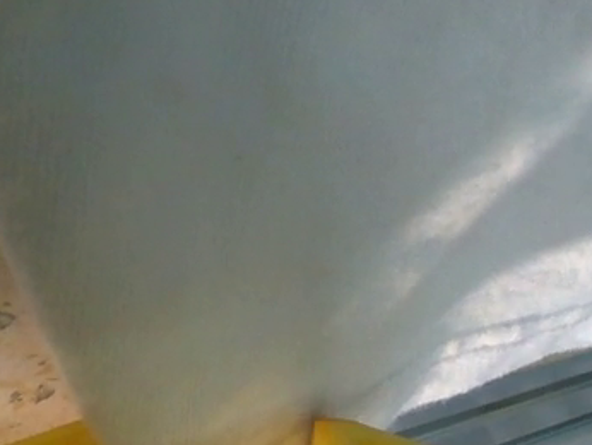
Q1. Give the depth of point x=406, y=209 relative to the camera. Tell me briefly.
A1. Point x=406, y=209 lies at roughly 8.2 centimeters from the camera.

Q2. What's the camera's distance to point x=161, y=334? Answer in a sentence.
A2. From where the picture was taken, point x=161, y=334 is about 7.4 centimeters away.

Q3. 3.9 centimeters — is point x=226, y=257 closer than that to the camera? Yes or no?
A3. no

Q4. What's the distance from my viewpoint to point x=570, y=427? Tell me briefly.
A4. The photo places point x=570, y=427 at a depth of 21.0 centimeters.

